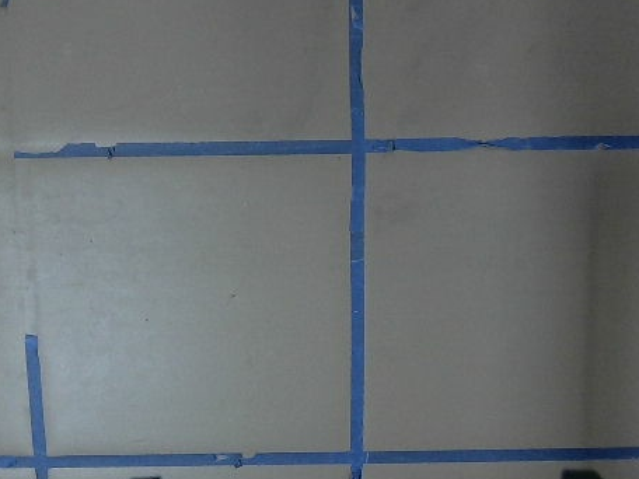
Please determine how far apart the point at (323, 292) and the point at (87, 420) are. (Unit: centimetres)
20.7

Is the point at (323, 292) less than 26cm from the camera?
No.

How far does the camera sit from the point at (124, 378)? (Unit: centimetres)
49.1

how far apart the point at (394, 460) and the point at (20, 10)
(Unit: centimetres)
43.1

Depth of the point at (234, 10) from the viewer? (Unit: centimetres)
45.9

